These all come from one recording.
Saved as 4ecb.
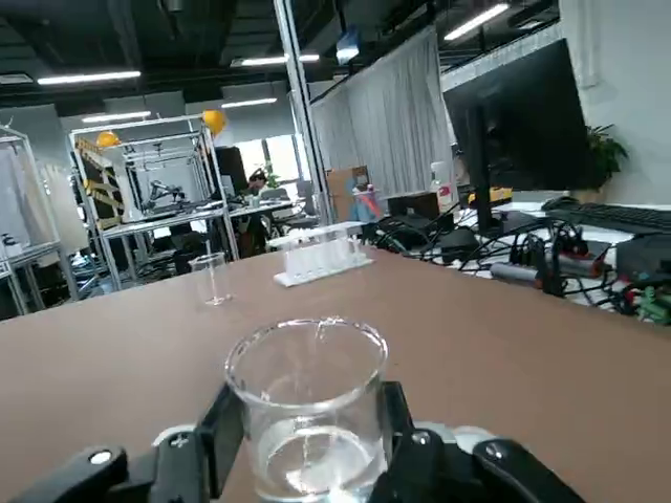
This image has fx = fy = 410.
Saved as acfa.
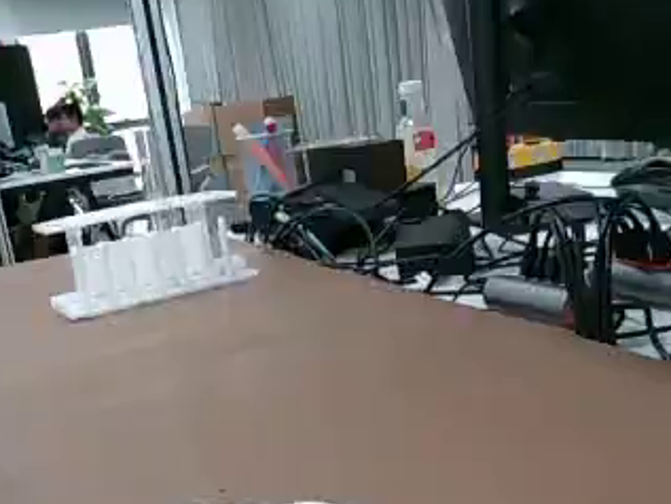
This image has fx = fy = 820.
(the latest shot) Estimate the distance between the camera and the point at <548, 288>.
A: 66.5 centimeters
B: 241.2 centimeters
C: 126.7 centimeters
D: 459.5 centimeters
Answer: A
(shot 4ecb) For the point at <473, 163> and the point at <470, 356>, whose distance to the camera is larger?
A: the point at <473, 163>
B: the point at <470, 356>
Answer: A
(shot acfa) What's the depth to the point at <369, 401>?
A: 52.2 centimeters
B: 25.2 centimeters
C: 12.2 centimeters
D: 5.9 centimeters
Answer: A
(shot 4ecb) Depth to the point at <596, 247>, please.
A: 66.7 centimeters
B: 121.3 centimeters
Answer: A
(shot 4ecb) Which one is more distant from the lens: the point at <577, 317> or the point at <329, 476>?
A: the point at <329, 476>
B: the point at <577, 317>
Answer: B
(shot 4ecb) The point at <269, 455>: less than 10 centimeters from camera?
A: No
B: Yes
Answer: A
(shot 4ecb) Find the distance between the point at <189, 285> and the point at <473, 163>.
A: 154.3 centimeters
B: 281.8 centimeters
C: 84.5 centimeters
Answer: C
